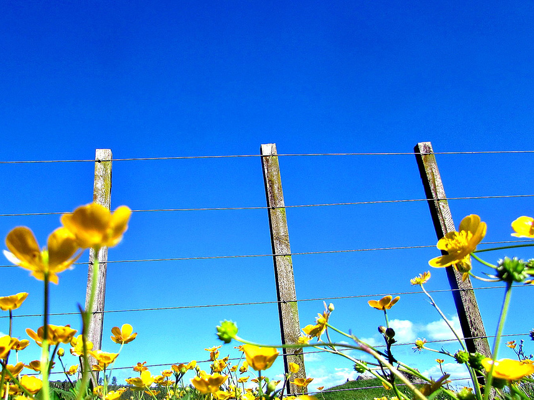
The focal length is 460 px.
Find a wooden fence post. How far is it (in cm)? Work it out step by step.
Location: (283, 262)
Endpoints: (267, 145), (302, 392)
Size in the image = √((302 - 267)² + (392 - 145)²) = 249 px
True size ≈ 96.4 cm
Distance from the camera = focal length · true size / size in the image = 460 · 96.4 / 249 = 178.1 cm
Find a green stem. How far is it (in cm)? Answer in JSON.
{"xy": [85, 355], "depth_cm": 33.3}
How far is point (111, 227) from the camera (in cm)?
36.2
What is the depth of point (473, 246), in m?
0.514
